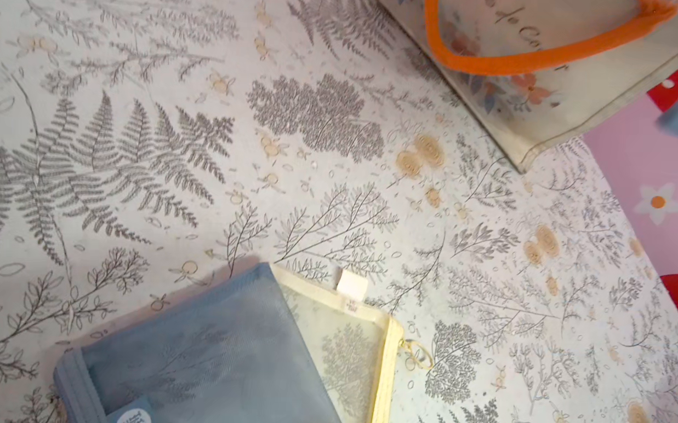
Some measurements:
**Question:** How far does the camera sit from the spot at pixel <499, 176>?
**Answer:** Its depth is about 42.1 centimeters.

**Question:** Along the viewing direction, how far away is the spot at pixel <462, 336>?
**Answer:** Looks like 30.1 centimeters.

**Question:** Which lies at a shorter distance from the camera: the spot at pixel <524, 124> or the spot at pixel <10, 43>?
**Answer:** The spot at pixel <10, 43> sits closer.

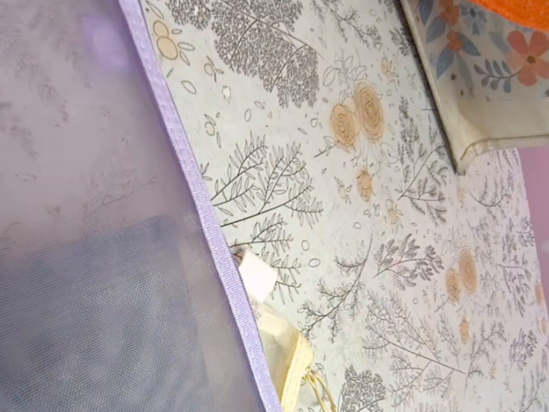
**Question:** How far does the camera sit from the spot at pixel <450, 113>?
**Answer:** Its depth is about 43.4 centimeters.

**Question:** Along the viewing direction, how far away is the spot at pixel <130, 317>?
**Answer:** Looks like 16.8 centimeters.

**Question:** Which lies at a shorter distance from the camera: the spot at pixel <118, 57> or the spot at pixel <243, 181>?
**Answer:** The spot at pixel <118, 57> sits closer.

